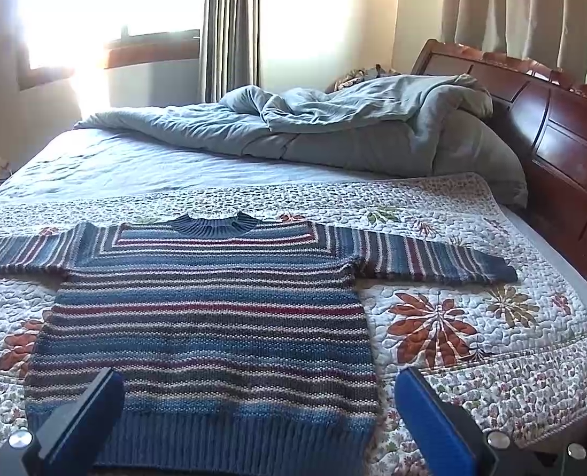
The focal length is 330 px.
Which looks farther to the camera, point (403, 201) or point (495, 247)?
point (403, 201)

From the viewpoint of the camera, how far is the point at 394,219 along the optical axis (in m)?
0.783

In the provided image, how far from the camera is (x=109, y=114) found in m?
1.388

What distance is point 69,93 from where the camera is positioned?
1.756m

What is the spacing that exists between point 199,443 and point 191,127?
1.173m

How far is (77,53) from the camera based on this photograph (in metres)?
1.644

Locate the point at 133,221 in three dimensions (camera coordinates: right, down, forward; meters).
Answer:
(-0.386, -0.049, 0.730)

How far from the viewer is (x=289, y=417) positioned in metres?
0.337

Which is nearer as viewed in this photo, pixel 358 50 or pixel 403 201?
pixel 403 201

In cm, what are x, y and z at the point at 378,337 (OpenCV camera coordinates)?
(12.6, 14.2, 45.3)

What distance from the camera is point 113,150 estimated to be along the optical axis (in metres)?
1.204

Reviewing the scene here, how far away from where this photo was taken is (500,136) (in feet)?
3.616

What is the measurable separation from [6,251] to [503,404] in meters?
1.005

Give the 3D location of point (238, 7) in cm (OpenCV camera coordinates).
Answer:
(-28.9, -143.8, 163.4)

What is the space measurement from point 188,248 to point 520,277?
2.397 feet

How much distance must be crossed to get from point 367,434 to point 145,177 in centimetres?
98.5

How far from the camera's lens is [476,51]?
1.218m

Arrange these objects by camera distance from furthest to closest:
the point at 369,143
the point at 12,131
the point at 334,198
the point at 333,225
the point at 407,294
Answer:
the point at 12,131
the point at 369,143
the point at 334,198
the point at 333,225
the point at 407,294

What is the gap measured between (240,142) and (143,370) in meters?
0.932

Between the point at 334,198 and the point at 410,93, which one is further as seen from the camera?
the point at 410,93

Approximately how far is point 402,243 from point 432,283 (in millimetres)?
126

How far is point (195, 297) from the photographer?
48.5 cm

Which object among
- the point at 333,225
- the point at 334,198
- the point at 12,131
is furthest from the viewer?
the point at 12,131
